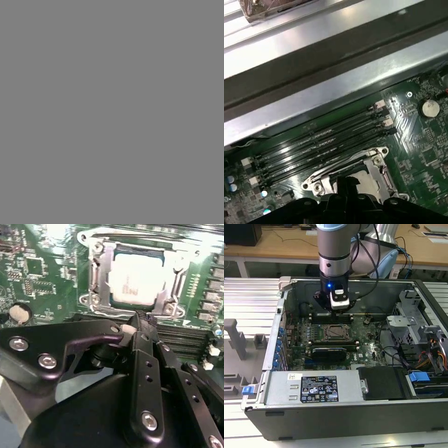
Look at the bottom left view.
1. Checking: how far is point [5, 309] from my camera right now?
about 21.6cm
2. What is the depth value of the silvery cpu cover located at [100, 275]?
about 17.3cm
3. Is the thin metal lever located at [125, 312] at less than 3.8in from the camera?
no
